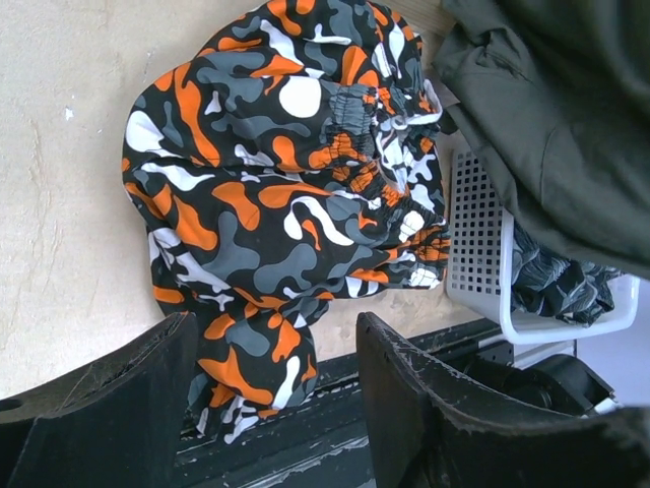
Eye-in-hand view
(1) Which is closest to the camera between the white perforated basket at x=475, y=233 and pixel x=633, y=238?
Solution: Pixel x=633, y=238, it seems.
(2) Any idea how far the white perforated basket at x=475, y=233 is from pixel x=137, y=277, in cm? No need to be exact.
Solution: About 36 cm, straight-line.
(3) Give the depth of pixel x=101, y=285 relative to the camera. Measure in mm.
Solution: I'd estimate 314 mm.
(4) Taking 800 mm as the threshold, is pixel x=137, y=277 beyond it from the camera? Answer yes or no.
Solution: No.
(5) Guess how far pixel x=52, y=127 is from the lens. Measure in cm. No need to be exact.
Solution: It's roughly 29 cm from the lens.
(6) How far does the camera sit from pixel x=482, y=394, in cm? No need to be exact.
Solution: 8 cm or so.
